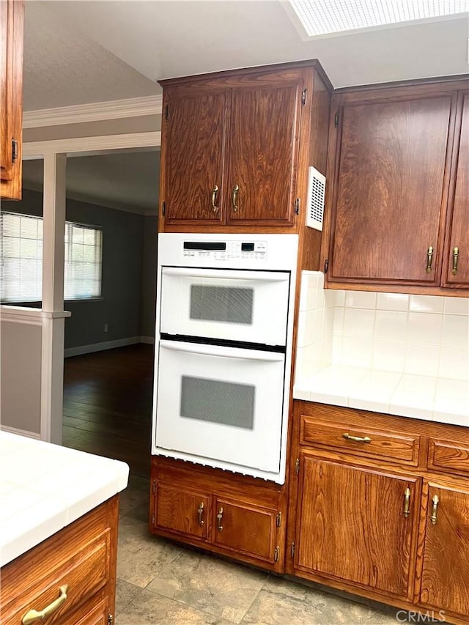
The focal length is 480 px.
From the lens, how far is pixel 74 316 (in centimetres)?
741

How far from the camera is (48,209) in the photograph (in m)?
3.31

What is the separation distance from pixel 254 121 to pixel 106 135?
136 centimetres

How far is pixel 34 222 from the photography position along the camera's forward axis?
6.62 metres

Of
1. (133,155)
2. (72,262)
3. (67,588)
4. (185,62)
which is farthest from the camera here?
(72,262)

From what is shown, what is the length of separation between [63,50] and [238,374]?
1754 millimetres

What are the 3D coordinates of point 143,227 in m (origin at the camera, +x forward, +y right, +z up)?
(8.92, -1.70, 1.60)

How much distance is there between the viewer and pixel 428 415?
1.84 m

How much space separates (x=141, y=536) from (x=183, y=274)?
1405 mm

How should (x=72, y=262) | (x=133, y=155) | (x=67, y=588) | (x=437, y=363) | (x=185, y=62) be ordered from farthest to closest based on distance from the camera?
(x=72, y=262)
(x=133, y=155)
(x=437, y=363)
(x=185, y=62)
(x=67, y=588)

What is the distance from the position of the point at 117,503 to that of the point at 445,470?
1.30 meters

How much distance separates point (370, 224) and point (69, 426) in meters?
3.19

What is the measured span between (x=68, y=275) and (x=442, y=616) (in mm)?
6690

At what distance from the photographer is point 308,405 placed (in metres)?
2.05

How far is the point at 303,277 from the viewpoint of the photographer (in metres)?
2.02

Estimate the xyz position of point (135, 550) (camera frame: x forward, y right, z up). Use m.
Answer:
(2.36, -0.49, -1.18)

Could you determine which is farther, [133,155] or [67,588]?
[133,155]

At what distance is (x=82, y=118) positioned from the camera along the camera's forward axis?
3096 mm

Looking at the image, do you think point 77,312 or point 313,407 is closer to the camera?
point 313,407

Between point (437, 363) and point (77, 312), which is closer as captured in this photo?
point (437, 363)

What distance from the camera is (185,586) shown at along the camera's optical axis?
2.12 meters

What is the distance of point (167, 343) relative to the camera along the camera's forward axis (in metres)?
2.23

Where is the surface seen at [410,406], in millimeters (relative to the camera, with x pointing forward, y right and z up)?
(1868, 690, -369)
